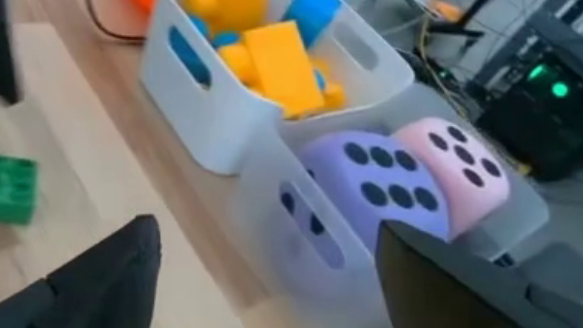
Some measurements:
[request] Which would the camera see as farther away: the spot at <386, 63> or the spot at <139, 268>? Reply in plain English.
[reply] Out of the spot at <386, 63> and the spot at <139, 268>, the one further from the camera is the spot at <386, 63>.
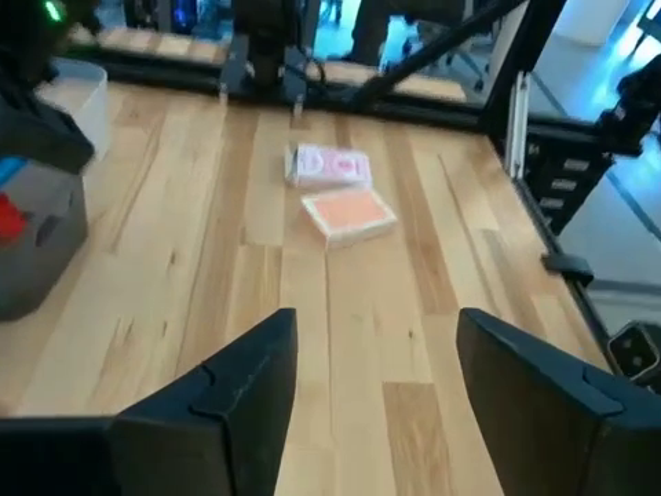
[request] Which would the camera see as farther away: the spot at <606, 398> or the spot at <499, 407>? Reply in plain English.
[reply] Out of the spot at <606, 398> and the spot at <499, 407>, the one further from the camera is the spot at <499, 407>.
